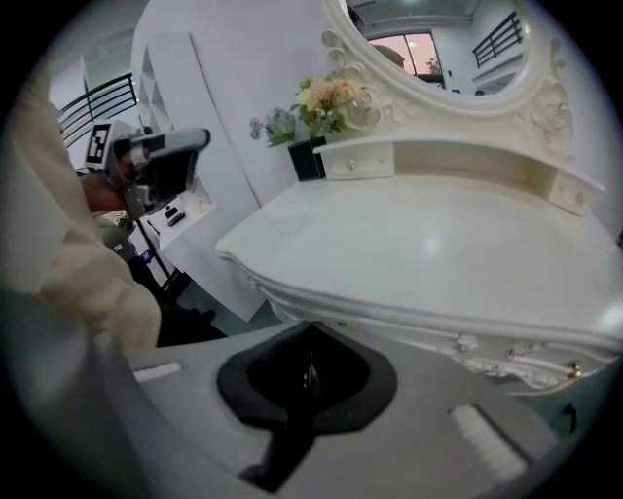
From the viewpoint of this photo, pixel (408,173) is 29.4 cm away.
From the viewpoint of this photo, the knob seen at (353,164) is 30.3 cm away.
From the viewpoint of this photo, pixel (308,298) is 14.7 cm away.
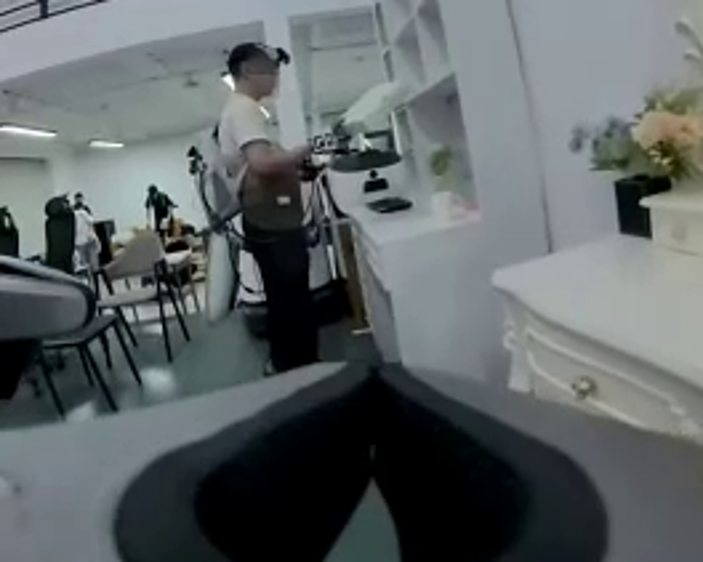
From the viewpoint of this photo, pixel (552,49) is 100.5 cm away.
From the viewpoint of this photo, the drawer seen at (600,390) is 52.8 cm away.
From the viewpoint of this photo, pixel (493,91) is 122.0 cm away.
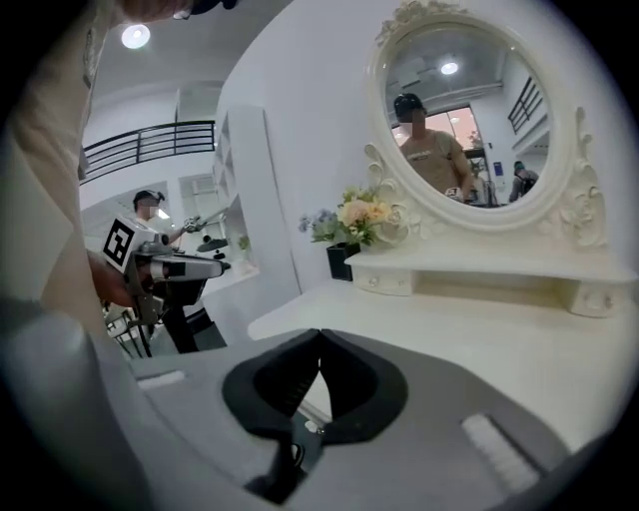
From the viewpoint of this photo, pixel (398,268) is 32.4 cm away.
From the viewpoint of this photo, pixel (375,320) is 29.7 cm away.
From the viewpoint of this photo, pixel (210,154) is 233.7 cm away.
